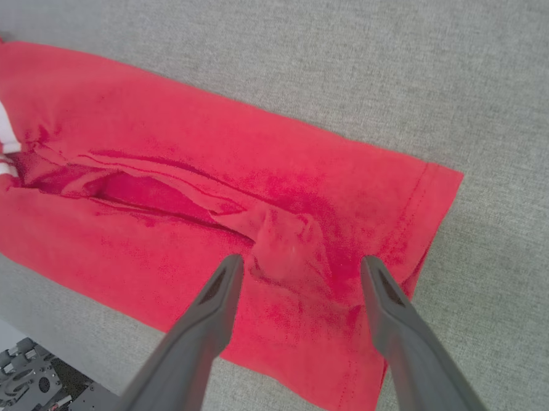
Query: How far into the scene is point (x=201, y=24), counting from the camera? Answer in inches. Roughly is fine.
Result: Its depth is about 8 inches.
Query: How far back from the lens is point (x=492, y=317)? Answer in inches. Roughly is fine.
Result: That's 5 inches.
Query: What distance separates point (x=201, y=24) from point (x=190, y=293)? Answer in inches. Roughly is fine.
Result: They're about 7 inches apart.
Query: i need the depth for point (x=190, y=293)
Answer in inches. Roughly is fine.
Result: That's 7 inches.
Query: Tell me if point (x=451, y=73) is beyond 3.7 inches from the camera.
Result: Yes
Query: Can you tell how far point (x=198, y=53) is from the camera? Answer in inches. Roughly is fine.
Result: Depth: 8 inches.
